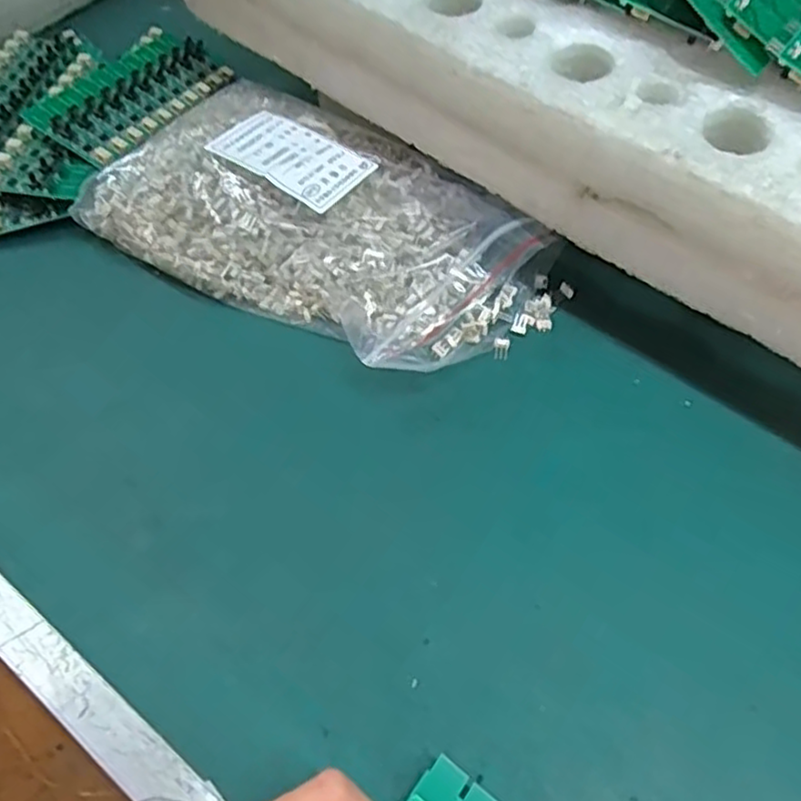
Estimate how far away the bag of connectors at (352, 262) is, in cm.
37.8
